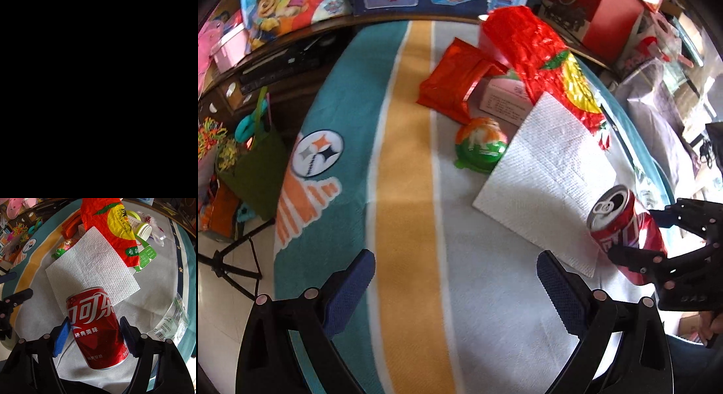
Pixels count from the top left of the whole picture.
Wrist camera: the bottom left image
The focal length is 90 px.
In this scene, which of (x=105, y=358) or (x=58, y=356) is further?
(x=58, y=356)

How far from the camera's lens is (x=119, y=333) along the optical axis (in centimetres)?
9.5

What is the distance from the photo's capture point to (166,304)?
14.3 centimetres

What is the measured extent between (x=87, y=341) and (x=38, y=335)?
0.119 meters

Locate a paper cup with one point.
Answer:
[143, 231]

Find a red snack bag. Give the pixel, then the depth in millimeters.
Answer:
[112,228], 119 millimeters

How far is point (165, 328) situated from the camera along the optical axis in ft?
0.375

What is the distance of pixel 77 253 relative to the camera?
156 millimetres

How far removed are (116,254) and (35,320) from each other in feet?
0.619

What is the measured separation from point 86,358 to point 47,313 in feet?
0.361

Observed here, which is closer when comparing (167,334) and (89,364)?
(89,364)

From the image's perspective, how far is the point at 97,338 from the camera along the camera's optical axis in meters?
0.090

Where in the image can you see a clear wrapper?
(170,320)

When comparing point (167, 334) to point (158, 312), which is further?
point (158, 312)

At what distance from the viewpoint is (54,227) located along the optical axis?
0.695 ft

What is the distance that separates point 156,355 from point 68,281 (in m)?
0.220

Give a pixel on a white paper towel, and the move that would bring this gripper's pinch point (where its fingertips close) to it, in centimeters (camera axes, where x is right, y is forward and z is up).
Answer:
[91, 264], offset (-0.9, 2.1, 8.9)

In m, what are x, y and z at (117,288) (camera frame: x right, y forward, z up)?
(0.031, 0.147, 0.012)

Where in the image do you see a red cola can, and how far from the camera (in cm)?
(95,330), 9.3 cm

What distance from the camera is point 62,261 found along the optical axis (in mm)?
166

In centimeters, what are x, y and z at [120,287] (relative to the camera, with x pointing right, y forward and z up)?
(3.6, 14.5, 1.5)

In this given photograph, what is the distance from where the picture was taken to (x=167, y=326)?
11.4cm
